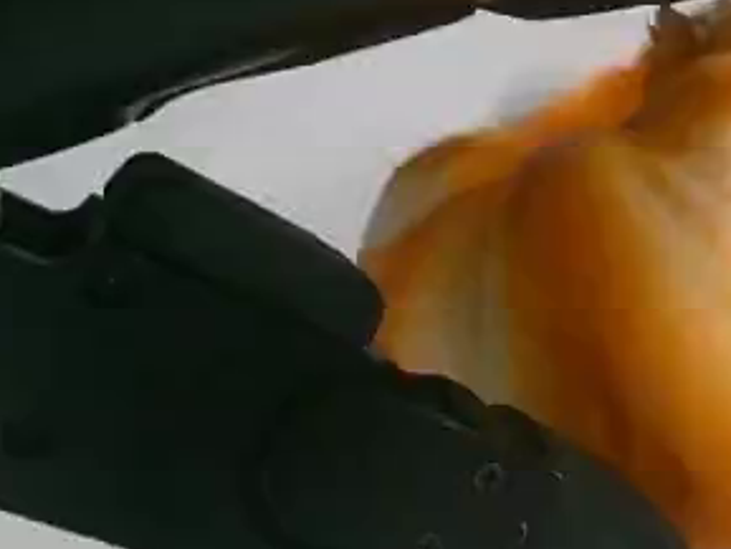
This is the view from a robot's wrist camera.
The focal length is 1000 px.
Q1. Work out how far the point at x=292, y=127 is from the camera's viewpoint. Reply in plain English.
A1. Roughly 33.6 cm from the viewpoint.

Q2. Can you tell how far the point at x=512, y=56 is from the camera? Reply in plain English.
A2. Around 28.5 cm.

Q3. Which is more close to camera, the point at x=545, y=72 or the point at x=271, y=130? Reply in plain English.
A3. Pretty sure it's the point at x=545, y=72.

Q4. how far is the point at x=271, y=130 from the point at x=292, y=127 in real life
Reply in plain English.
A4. Close to 1.0 cm.

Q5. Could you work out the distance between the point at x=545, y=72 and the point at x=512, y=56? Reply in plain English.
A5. approx 1.8 cm

